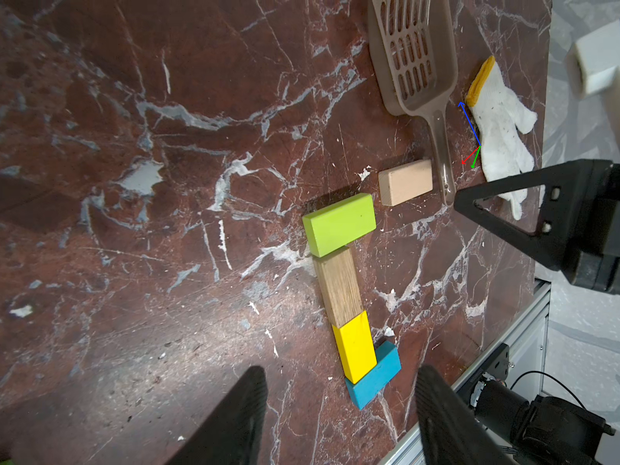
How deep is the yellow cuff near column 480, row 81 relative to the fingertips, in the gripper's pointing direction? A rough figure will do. 11 inches
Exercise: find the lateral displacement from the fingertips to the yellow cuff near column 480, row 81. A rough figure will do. Right: 6 inches
